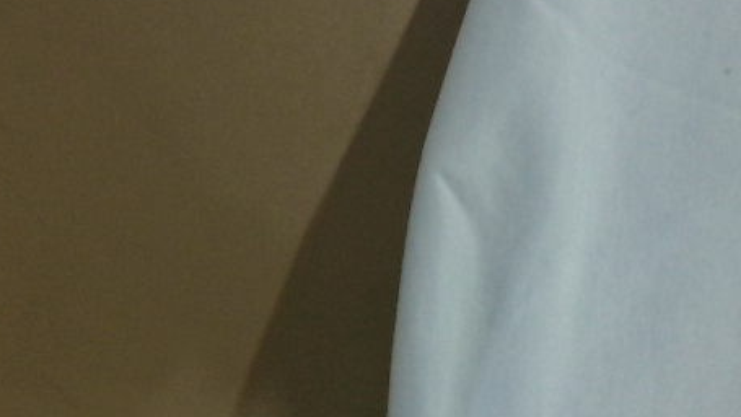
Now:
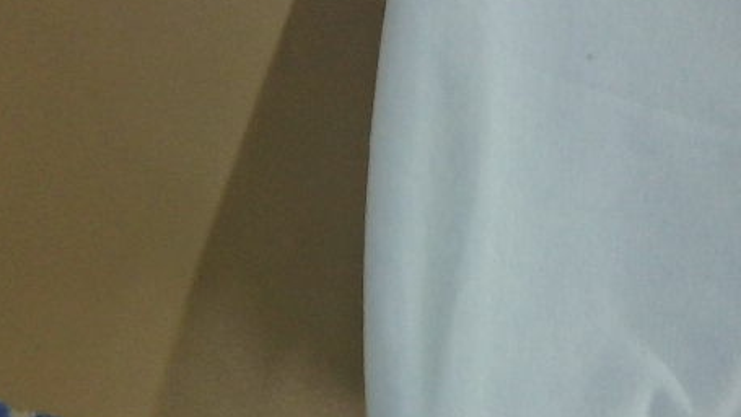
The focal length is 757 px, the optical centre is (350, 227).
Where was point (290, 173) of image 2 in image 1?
[363, 221]
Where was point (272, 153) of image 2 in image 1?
[345, 199]
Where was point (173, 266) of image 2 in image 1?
[227, 319]
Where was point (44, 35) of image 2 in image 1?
[100, 53]
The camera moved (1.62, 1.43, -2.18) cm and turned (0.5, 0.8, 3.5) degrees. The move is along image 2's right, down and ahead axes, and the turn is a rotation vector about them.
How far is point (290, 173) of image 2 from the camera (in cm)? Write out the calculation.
Match in image 1: (363, 221)
Lens distortion: small
Without the rotation = (363, 221) rotated by (-0.5, -0.8, -3.5) degrees = (352, 227)
Shift in x = 352 - 290 = 62 px
Pixels from centre = 352 - 350 = 2 px
Depth = (focal length * move right - pixels from centre * move ahead) / shift = (757 * 1.62 - 2 * (-2.18)) / 62 = (1226.34 - (-4.36)) / 62 = 1230.7 / 62 = 19.9 cm
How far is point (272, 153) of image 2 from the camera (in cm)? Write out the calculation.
Match in image 1: (345, 199)
Lens distortion: small
Without the rotation = (345, 199) rotated by (-0.5, -0.8, -3.5) degrees = (333, 206)
Shift in x = 333 - 272 = 61 px
Pixels from centre = 333 - 350 = -17 px
Depth = (focal length * move right - pixels from centre * move ahead) / shift = (757 * 1.62 - (-17) * (-2.18)) / 61 = (1226.34 - 37.06) / 61 = 1189.28 / 61 = 19.5 cm
